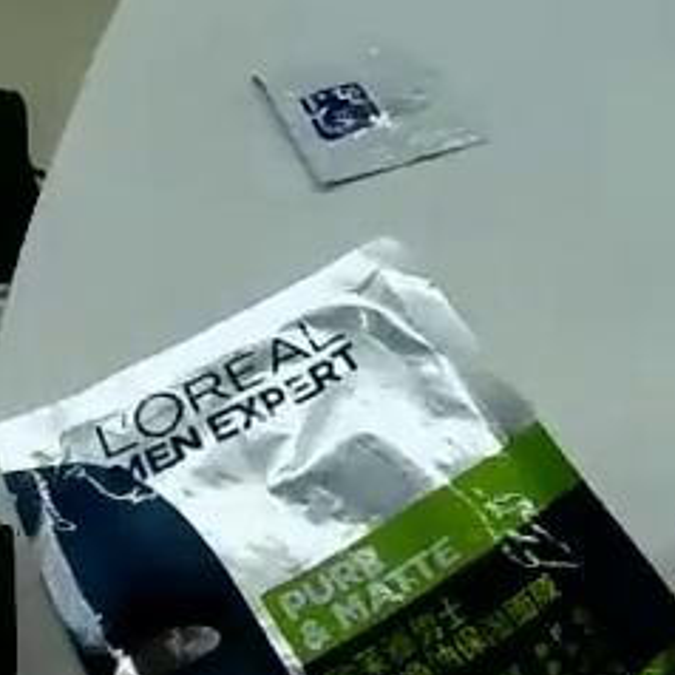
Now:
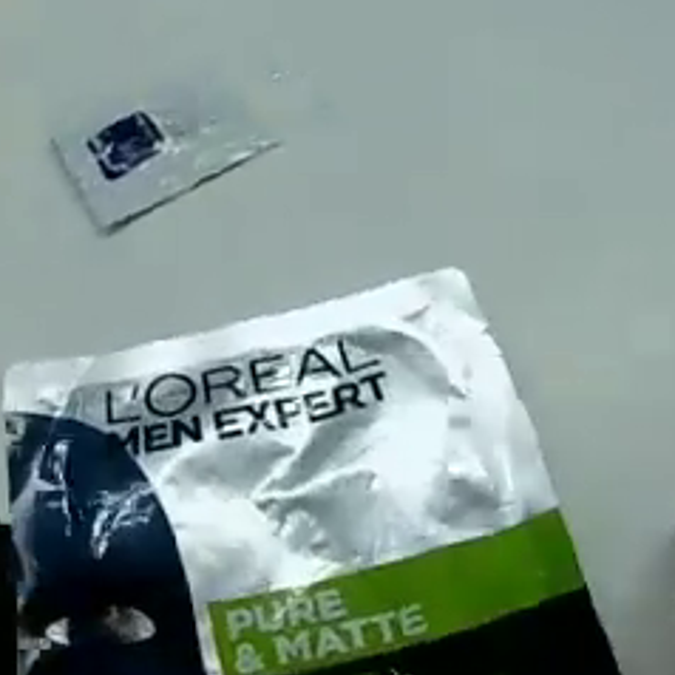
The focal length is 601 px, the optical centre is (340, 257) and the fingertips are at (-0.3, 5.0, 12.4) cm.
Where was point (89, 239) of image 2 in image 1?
[306, 191]
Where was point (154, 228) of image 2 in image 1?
[370, 194]
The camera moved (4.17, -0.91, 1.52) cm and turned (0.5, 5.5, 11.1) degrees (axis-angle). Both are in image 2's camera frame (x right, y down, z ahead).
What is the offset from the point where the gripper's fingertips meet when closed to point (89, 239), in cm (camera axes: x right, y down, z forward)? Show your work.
In image 1: (306, 191)
Lens distortion: too large to triangulate
Estimated depth ≈ 16.6 cm
Right of the camera ≈ -7.4 cm
Down from the camera ≈ -0.5 cm
From the fingertips = (right, down, depth) − fingertips = (-7.4, -0.5, 16.6) − (-0.3, 5.0, 12.4) = (-7.1, -5.5, 4.2) cm
Between the fingers? no
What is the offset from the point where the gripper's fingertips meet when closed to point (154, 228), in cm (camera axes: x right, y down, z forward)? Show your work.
In image 1: (370, 194)
Lens distortion: small
Without the rotation = (370, 194) rotated by (-0.5, -5.5, -11.1) degrees = (300, 200)
Parallax in x = 300 − 154 = 146 px
Pixels from centre = 300 − 340 = -40 px
Depth = (focal length × move right − pixels from centre × move ahead) / parallax = (601 × 4.17 − (-40) × 1.52) / 146 = (2506.17 − (-60.8)) / 146 = 2566.97 / 146 = 17.6 cm
Right of the camera ≈ -5.6 cm
Down from the camera ≈ -0.9 cm
From the fingertips = (right, down, depth) − fingertips = (-5.6, -0.9, 17.6) − (-0.3, 5.0, 12.4) = (-5.3, -5.9, 5.2) cm
Between the fingers? no
